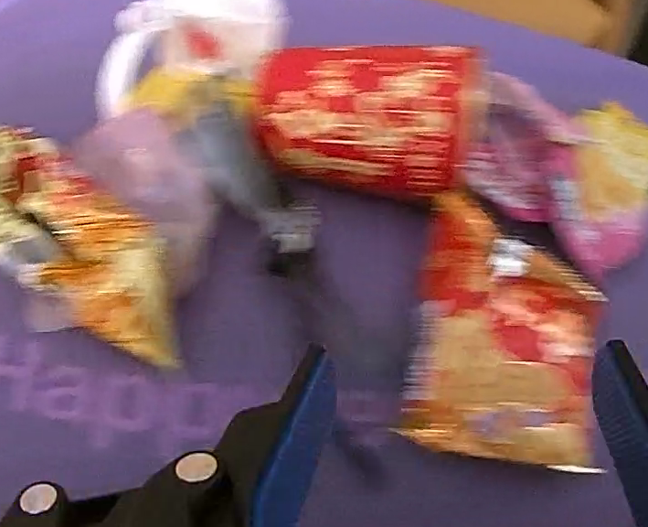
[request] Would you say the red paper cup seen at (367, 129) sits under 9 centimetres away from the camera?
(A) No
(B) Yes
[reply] A
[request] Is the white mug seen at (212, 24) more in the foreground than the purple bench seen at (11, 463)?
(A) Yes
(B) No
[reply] B
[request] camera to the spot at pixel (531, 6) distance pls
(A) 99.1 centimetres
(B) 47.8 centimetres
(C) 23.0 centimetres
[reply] B
